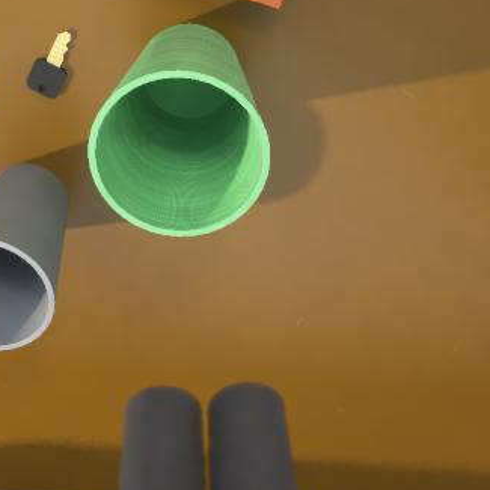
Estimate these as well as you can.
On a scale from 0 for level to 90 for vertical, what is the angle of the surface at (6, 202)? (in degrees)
84°
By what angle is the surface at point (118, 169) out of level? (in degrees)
84°
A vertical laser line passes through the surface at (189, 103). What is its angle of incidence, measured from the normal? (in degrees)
0°
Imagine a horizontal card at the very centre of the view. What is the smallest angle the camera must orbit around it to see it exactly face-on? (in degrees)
32°
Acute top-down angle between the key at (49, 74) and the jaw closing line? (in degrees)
60°
